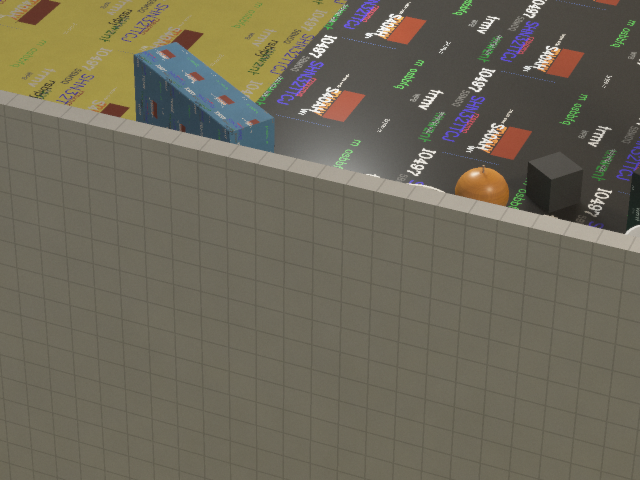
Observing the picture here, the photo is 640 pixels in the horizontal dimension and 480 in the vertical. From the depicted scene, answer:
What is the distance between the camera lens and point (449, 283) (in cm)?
163.5

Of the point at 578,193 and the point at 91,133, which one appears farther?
the point at 578,193

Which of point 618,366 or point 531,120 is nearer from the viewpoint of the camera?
point 618,366

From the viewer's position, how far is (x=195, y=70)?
229.2 cm

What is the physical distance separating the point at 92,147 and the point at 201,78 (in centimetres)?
58.3

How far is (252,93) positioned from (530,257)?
10.217 feet

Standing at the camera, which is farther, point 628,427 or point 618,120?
point 618,120

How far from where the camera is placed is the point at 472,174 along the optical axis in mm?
2523

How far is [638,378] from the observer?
1.610 meters

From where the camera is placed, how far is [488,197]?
2.509 metres

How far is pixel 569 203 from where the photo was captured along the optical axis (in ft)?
8.449

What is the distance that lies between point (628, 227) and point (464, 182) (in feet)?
0.658

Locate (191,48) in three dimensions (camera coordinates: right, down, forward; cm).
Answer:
(-29.3, -43.7, 484.2)

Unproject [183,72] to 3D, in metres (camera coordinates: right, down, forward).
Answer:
(-0.147, -0.181, 2.288)

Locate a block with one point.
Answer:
(554, 182)

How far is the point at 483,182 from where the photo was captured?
251.2cm

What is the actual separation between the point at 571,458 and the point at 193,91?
74.5 centimetres

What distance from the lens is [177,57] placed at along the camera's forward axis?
2316 mm
